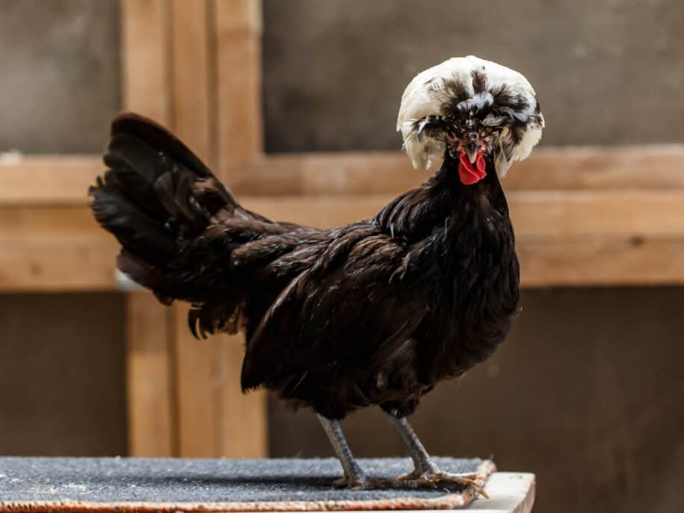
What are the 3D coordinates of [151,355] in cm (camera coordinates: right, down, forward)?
(-42, 22, 443)

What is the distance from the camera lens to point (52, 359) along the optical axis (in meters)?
4.64

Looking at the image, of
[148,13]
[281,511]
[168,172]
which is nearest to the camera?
[281,511]

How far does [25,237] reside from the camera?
4483mm

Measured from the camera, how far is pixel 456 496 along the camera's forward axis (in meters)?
2.47

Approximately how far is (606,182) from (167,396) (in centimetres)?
108

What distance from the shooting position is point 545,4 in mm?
4442

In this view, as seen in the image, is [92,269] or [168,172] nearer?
[168,172]

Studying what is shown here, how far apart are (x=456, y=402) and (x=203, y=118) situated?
857mm

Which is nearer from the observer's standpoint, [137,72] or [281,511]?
[281,511]

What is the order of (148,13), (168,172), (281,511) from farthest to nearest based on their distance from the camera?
(148,13) → (168,172) → (281,511)

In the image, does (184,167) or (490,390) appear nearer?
(184,167)

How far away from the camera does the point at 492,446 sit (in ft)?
14.9

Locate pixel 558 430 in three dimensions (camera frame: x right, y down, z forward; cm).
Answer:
(49, 40, 452)

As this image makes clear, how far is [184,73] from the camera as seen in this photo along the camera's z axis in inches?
174

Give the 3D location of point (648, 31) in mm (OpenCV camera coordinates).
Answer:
(682, -502, 4440)

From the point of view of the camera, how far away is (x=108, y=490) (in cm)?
266

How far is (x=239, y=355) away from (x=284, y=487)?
69.1 inches

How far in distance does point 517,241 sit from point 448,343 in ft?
6.38

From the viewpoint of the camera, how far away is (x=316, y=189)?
441 cm

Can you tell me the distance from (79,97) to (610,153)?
48.0 inches

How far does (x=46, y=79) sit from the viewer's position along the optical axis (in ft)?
15.1

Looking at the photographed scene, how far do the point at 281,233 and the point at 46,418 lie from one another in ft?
6.37
